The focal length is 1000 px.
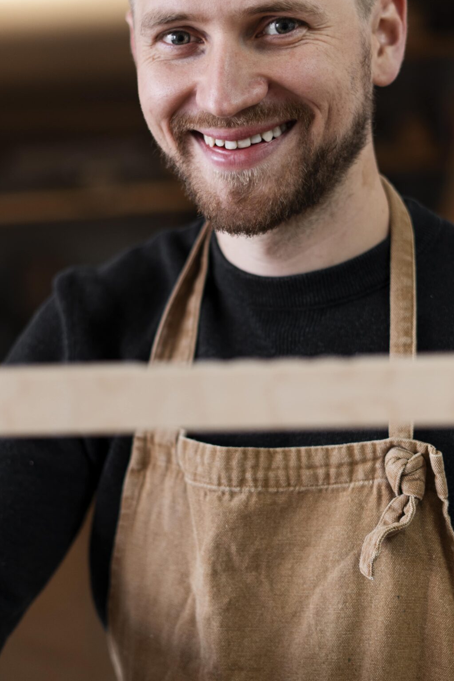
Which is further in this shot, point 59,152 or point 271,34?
point 59,152

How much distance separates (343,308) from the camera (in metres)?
1.21

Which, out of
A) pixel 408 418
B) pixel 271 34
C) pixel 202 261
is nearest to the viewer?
pixel 408 418

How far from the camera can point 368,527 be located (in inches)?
43.3

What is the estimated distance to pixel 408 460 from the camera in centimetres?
108

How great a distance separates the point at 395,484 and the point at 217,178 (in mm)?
400

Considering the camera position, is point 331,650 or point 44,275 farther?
point 44,275

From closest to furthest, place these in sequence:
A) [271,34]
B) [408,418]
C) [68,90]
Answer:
[408,418]
[271,34]
[68,90]

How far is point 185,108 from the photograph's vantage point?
1.16 meters

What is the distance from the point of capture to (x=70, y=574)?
3.45 metres

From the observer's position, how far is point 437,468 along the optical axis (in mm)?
1078

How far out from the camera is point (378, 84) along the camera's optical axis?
48.9 inches

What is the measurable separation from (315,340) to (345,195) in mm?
176

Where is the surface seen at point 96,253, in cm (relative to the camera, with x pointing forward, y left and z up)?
(399, 52, 35)

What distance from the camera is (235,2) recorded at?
1018mm

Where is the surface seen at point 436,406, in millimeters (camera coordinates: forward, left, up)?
(686, -144, -45)

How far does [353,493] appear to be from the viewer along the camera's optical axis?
1112 millimetres

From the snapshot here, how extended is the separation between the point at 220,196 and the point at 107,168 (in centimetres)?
265

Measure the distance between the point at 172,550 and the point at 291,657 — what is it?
19 cm

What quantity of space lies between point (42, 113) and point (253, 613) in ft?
9.77

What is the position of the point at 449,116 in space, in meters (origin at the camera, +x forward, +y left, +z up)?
(3.70, -0.82, 0.83)

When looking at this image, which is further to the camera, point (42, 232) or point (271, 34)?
point (42, 232)
